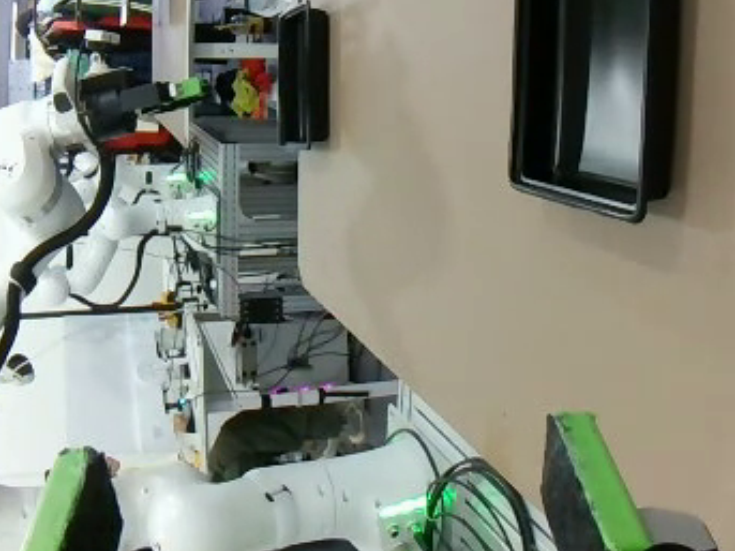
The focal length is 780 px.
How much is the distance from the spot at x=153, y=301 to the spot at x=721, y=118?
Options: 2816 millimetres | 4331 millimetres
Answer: 2816 millimetres
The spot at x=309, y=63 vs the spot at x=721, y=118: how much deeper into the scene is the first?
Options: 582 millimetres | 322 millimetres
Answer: 582 millimetres
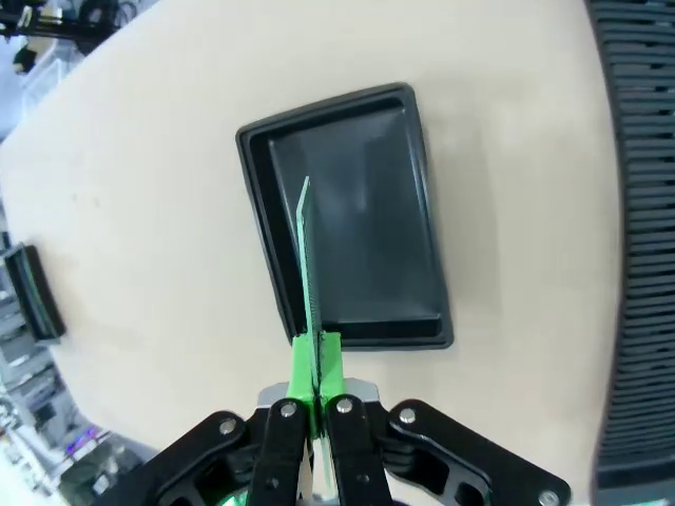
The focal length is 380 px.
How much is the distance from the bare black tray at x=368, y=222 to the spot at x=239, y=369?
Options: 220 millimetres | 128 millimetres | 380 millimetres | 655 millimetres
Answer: 220 millimetres
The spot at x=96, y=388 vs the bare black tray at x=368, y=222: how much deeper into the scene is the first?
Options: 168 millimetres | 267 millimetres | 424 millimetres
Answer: 267 millimetres
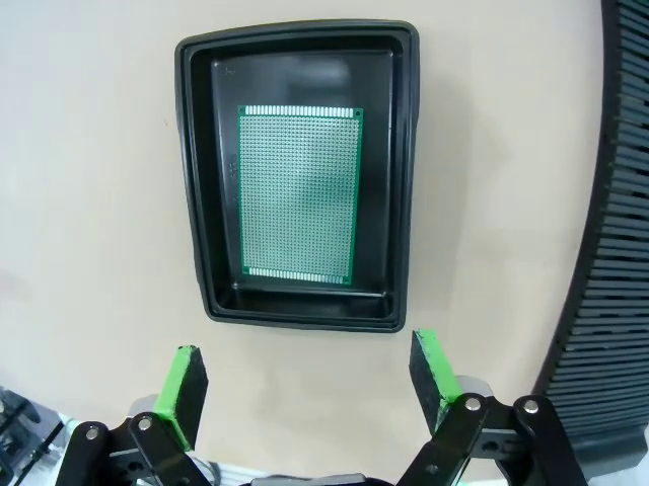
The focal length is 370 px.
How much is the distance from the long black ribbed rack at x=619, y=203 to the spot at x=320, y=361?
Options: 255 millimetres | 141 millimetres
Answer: 255 millimetres
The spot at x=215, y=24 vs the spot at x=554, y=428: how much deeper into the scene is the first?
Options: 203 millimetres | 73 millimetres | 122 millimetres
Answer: 122 millimetres
